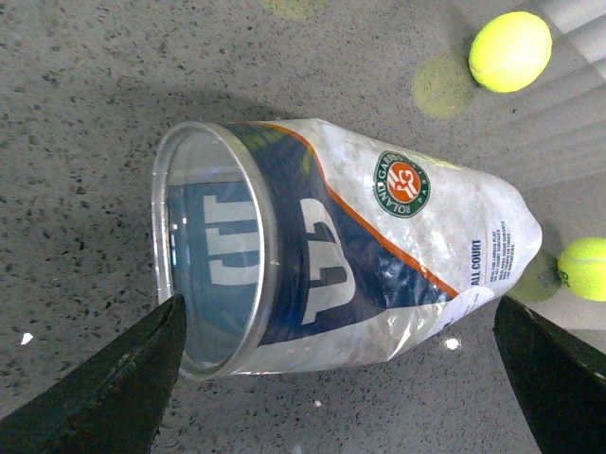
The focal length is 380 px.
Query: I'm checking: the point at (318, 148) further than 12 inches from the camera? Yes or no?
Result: No
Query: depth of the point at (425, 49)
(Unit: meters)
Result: 0.331 meters
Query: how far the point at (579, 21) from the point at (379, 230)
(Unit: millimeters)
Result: 671 millimeters
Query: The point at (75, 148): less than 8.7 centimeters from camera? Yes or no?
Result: No
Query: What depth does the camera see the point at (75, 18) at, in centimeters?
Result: 14.5 centimeters
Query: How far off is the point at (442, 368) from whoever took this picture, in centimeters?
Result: 25.7 centimeters
